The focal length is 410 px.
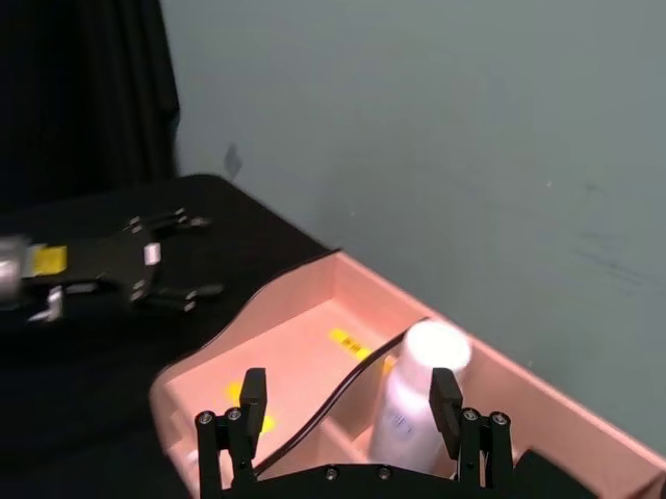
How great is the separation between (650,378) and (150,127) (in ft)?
3.160

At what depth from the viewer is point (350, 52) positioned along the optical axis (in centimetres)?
51.2

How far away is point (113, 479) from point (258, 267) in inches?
12.69

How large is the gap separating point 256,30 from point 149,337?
0.487 meters

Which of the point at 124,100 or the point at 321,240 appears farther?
the point at 124,100

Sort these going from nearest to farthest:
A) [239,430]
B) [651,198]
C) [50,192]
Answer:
1. [239,430]
2. [651,198]
3. [50,192]

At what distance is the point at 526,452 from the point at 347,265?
20.8 centimetres

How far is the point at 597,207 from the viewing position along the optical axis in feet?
1.166

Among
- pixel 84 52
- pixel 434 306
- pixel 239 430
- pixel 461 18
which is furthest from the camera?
pixel 84 52

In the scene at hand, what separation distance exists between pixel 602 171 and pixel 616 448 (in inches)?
8.71

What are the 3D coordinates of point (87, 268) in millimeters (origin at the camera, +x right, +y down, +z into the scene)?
(-197, 15, 331)

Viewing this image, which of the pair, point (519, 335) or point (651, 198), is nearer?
point (651, 198)

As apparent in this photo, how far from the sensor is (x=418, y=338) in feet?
0.716

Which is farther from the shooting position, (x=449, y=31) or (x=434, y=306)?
(x=434, y=306)

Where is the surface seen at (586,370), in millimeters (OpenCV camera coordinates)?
(256, 121, 406)

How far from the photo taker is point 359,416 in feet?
0.997

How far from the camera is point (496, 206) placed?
426 millimetres

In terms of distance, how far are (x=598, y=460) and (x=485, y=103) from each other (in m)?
0.314

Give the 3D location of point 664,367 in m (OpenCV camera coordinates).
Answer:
(0.291, 0.102, 0.353)

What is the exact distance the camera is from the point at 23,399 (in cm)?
37.7

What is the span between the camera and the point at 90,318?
18.65 inches

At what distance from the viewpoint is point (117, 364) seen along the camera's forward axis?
42.1 cm

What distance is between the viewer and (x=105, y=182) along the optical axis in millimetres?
963
